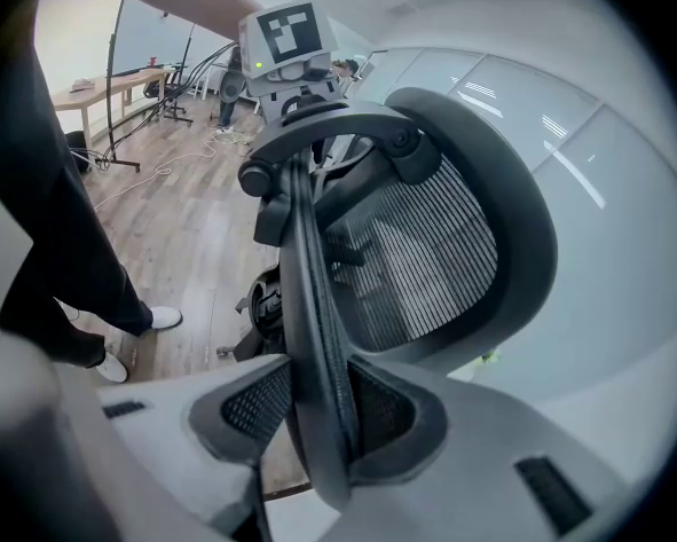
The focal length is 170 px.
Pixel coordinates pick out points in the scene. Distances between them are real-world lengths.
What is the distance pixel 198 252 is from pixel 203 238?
4.64 inches

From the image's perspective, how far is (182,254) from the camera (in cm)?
84.5

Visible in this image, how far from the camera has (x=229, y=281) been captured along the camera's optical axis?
3.116 feet

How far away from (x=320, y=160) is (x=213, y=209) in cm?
133.7

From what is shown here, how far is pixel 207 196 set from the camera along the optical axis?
1135mm

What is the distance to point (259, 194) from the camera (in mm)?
172

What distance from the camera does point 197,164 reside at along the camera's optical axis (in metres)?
1.218

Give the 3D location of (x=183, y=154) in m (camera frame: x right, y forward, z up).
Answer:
(-1.571, 1.173, 1.222)

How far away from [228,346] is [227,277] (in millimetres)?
420

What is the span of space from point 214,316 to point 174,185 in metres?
1.210

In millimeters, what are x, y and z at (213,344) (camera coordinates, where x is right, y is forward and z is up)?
(-651, 733, -388)

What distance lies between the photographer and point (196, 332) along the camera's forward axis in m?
0.711

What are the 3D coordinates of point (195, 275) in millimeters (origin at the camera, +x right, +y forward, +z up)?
(-857, 842, -27)

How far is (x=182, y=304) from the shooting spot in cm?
73.3

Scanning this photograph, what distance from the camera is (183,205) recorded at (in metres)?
0.980

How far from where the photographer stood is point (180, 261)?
0.821m
